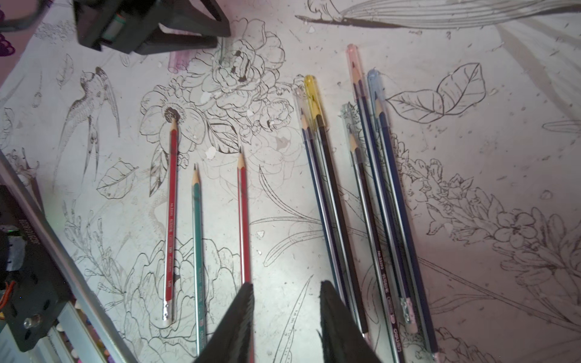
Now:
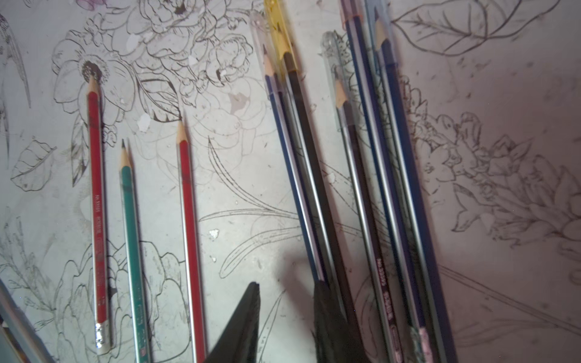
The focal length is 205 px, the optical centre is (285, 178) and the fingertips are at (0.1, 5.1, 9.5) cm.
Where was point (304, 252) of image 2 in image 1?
[325, 248]
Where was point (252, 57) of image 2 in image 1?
[293, 114]
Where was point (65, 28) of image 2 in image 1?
[153, 83]
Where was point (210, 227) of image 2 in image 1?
[258, 229]
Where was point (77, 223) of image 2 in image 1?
[151, 224]
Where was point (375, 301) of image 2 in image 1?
[377, 281]
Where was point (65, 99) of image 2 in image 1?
[149, 132]
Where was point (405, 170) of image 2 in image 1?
[395, 193]
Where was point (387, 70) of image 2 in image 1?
[382, 130]
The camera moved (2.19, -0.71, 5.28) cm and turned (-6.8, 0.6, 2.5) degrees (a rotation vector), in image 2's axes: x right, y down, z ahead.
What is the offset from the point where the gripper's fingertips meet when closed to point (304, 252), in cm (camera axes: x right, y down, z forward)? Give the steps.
Match in image 1: (325, 248)
Lens distortion: small
With the camera's turn undone = (325, 248) rotated by (6.8, -0.6, -2.5) degrees = (324, 220)
Parallax in y = 220 - 252 = -32 px
Pixels from centre = 220 - 178 = 42 px
Depth = (focal length × move down - pixels from centre × move ahead) / parallax = (205 × (-0.71) - 42 × 5.28) / (-32) = (-145.55 - 221.76) / (-32) = -367.31 / (-32) = 11.5 cm
Right of the camera ≈ 1.1 cm
Down from the camera ≈ 3.9 cm
From the fingertips = (right, down, depth) - fingertips = (1.1, 3.9, 11.5) - (0.1, 5.1, 9.5) = (1.0, -1.2, 2.0) cm
Would closing now pinch that exact spot? no
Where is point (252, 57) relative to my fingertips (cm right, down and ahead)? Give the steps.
Match in image 1: (293, 114)
Lens distortion: small
With the camera's turn undone = (293, 114) rotated by (6.8, -0.6, -2.5) degrees = (288, 86)
Parallax in x = 288 - 252 = 36 px
Pixels from centre = 288 - 285 = 3 px
Depth = (focal length × move right - pixels from centre × move ahead) / parallax = (205 × 2.19 - 3 × 5.28) / 36 = (448.95 - 15.84) / 36 = 433.11 / 36 = 12.0 cm
Right of the camera ≈ -1.9 cm
Down from the camera ≈ -6.6 cm
From the fingertips = (right, down, depth) - fingertips = (-1.9, -6.6, 12.0) - (0.1, 5.1, 9.5) = (-2.0, -11.7, 2.5) cm
Would closing now pinch that exact spot? no
